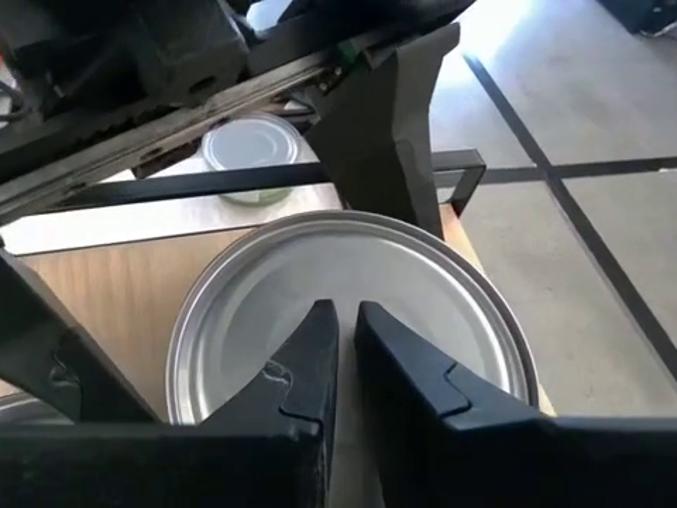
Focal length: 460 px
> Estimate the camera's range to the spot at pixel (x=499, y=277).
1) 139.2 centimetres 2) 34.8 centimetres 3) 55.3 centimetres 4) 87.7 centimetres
1
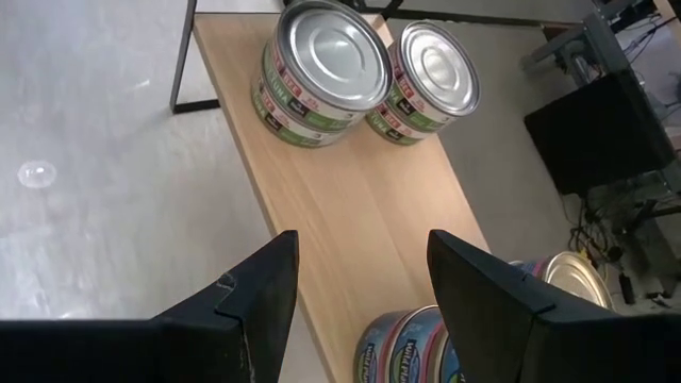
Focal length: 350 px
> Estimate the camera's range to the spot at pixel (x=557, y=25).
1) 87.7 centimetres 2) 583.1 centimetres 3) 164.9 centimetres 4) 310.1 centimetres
4
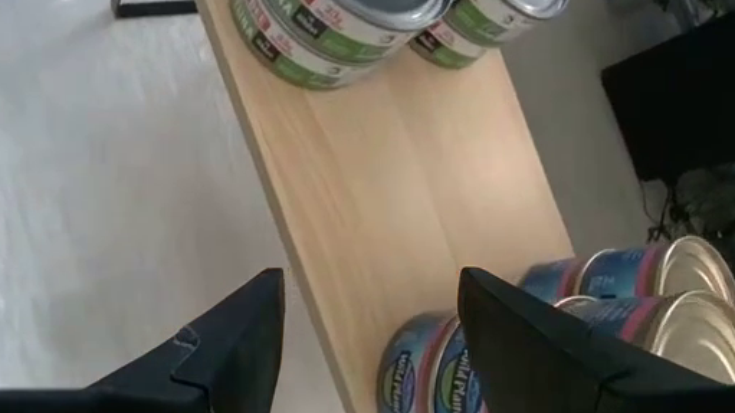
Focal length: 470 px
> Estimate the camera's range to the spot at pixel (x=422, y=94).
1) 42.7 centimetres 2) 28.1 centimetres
2
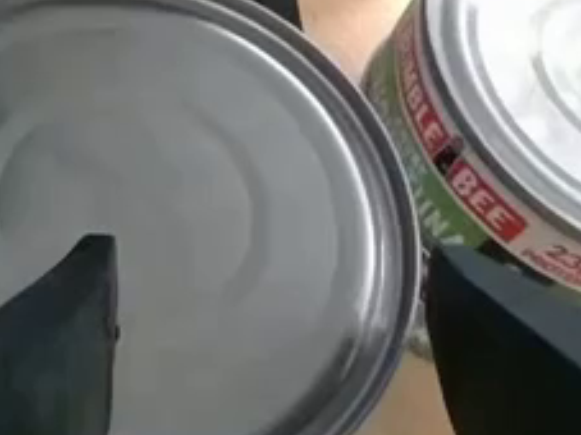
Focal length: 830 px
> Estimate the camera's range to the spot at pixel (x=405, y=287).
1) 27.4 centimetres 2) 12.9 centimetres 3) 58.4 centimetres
2
